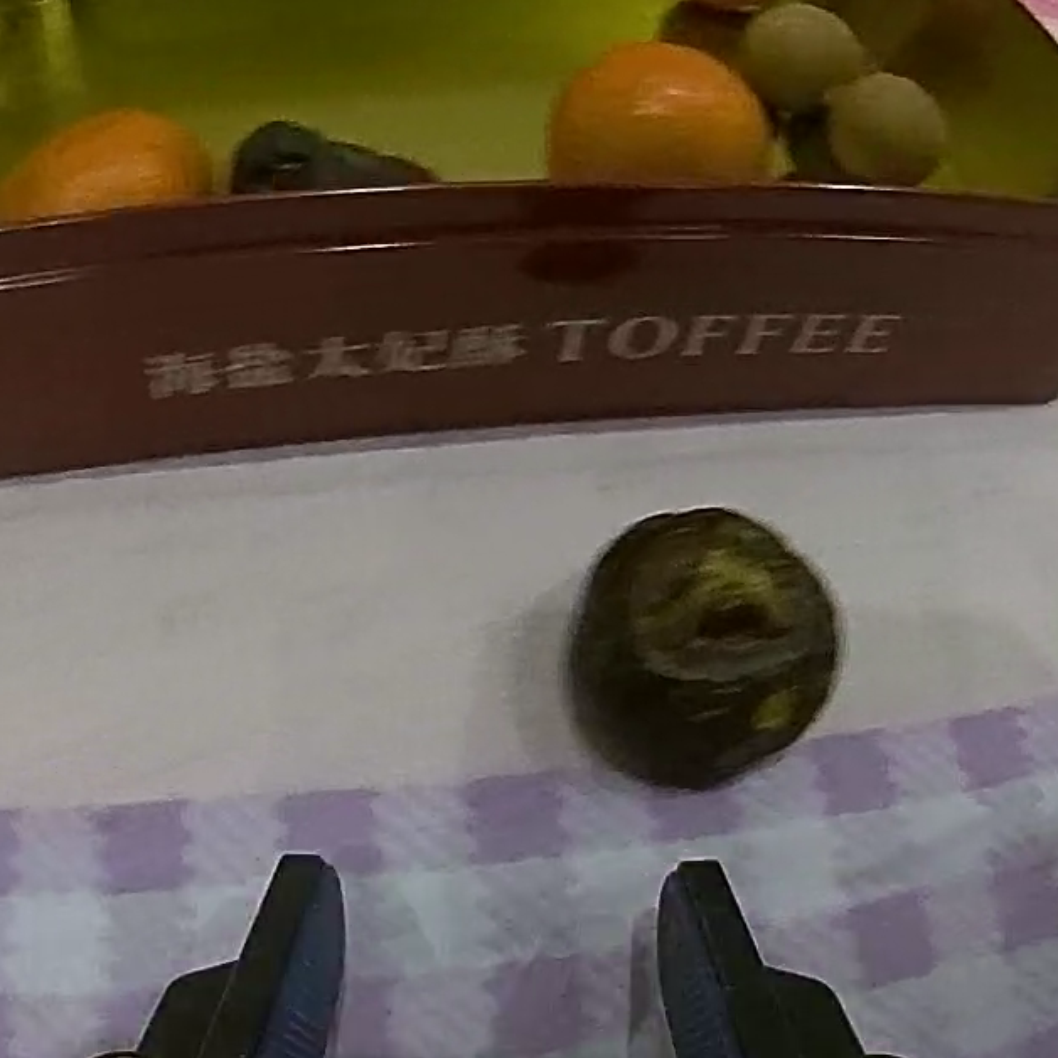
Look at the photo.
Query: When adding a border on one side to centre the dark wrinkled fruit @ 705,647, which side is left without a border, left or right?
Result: left
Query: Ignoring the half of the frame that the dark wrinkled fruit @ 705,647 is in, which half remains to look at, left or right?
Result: left
